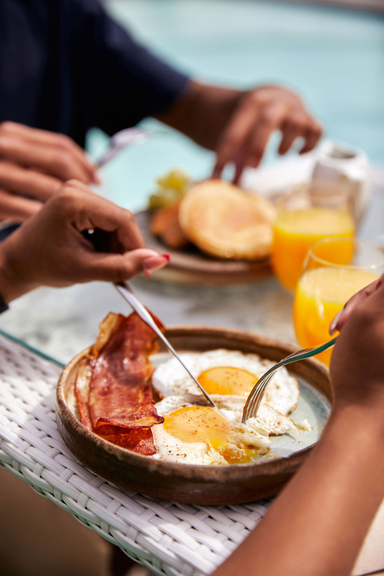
Q: Grasp planning: width of the pancake?
A: 0.111 m
Q: Which is nearer to the camera, would you say: the fried egg seen at 227,377 or the pancake?
A: The fried egg
Q: please estimate depth for the silver knife
A: 0.655 m
